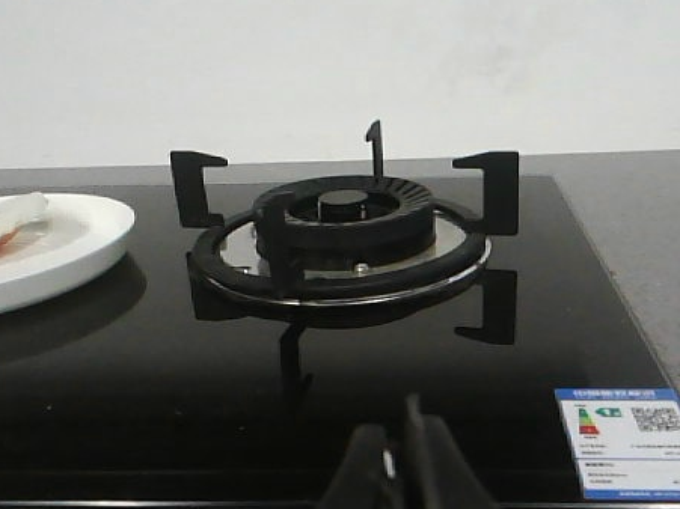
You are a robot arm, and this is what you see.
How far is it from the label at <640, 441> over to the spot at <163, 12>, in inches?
They're about 23.2 inches apart.
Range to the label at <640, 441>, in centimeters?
Estimated at 25.9 centimeters.
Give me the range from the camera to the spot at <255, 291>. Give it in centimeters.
39.7 centimeters from the camera.
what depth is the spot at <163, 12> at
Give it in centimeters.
It's 70.0 centimeters away.
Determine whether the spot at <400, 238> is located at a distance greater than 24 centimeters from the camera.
Yep
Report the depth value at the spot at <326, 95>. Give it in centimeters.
Somewhere near 71.2 centimeters.
